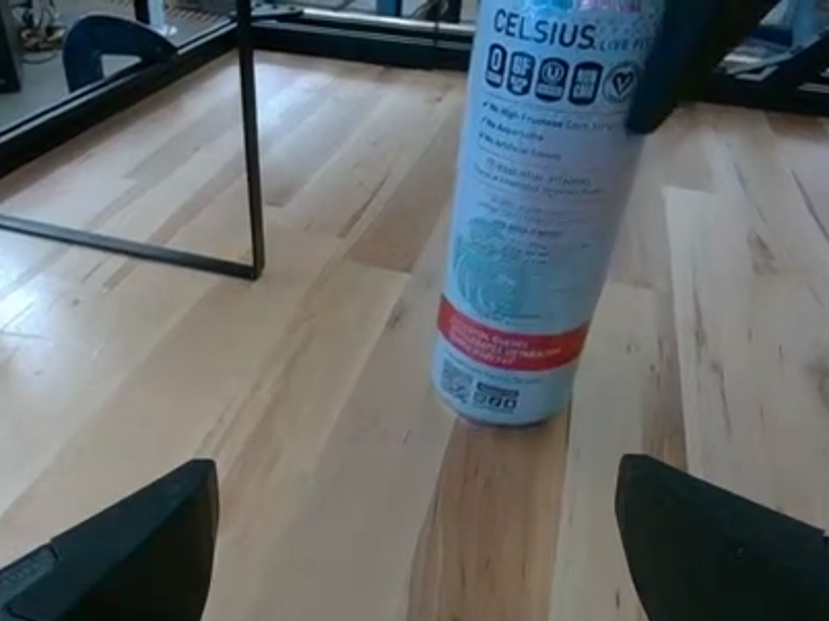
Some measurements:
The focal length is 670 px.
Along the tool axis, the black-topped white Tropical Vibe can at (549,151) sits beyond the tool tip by 0.106 metres.
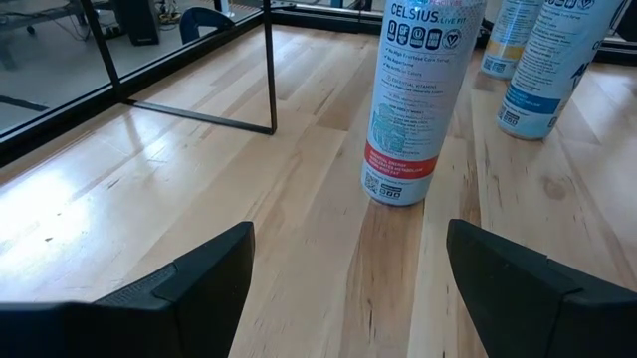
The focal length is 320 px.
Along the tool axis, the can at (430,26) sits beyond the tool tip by 0.093 metres.
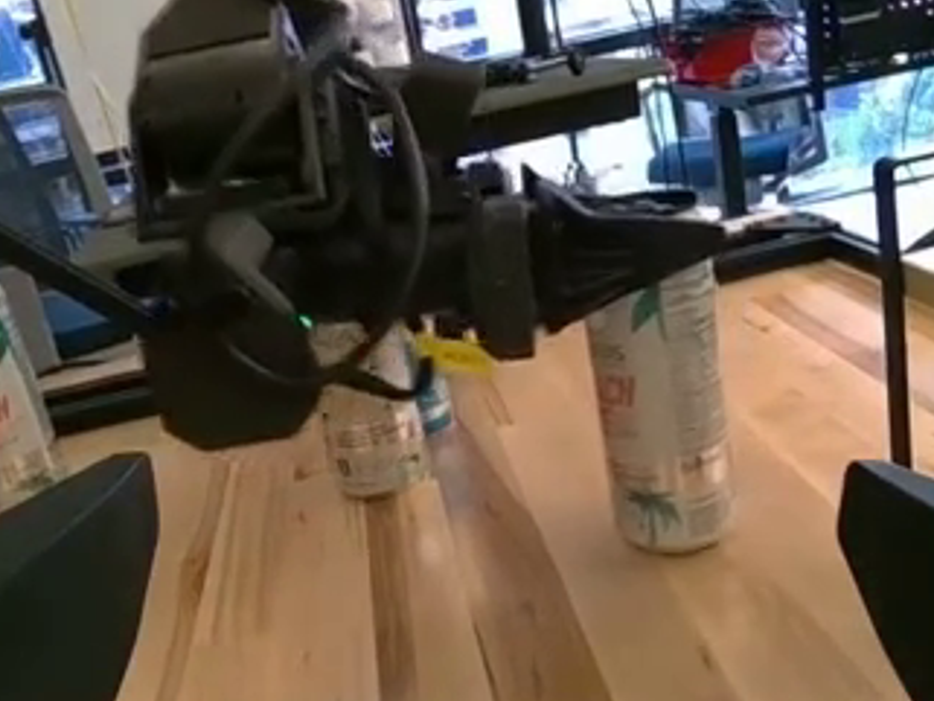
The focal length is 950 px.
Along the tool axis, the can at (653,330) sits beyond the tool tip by 0.277 metres.
